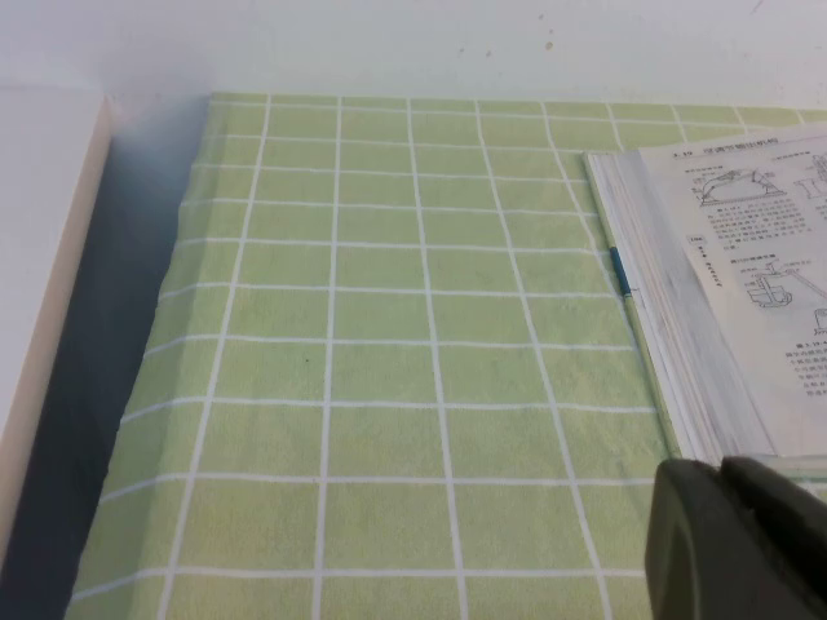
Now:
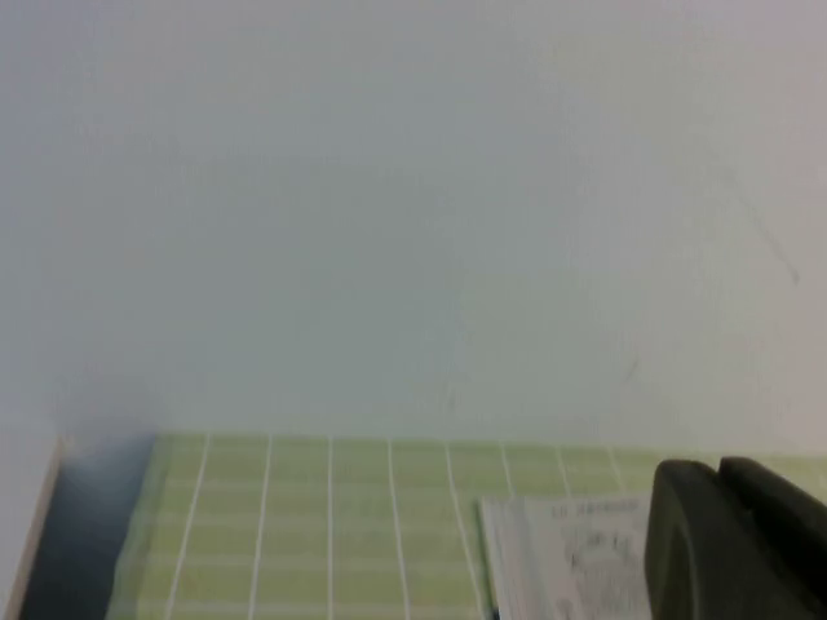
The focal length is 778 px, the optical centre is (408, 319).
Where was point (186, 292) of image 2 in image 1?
out of view
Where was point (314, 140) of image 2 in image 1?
out of view
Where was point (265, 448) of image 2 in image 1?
[334, 108]
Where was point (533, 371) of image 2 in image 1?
out of view
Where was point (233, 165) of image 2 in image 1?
out of view
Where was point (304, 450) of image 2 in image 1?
[378, 109]
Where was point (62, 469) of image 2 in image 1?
[112, 139]
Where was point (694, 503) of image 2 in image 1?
on the gripper
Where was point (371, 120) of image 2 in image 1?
out of view
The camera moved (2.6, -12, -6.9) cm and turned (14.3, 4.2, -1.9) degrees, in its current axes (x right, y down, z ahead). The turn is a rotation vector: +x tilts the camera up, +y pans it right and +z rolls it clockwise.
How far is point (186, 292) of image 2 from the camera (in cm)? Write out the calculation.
In image 1: out of view, so can't triangulate
Estimated depth ~ 57.6 cm
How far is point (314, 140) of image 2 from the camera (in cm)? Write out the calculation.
In image 1: out of view, so can't triangulate
Estimated depth ~ 52.7 cm
